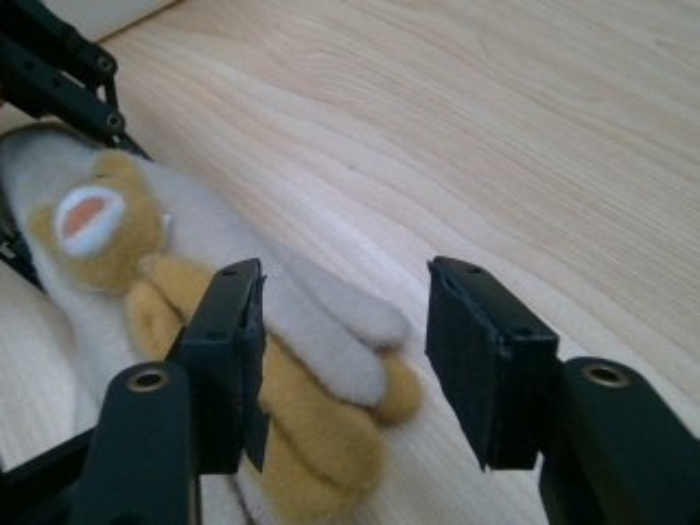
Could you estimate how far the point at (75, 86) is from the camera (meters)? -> The point at (75, 86) sits about 0.173 m away.
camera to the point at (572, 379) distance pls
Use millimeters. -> Depth: 68 mm.
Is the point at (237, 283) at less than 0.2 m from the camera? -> Yep
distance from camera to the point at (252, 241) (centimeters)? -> Depth: 18.0 cm.
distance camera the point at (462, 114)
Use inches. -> 9.8 in from the camera.
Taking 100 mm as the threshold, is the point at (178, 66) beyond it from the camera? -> Yep
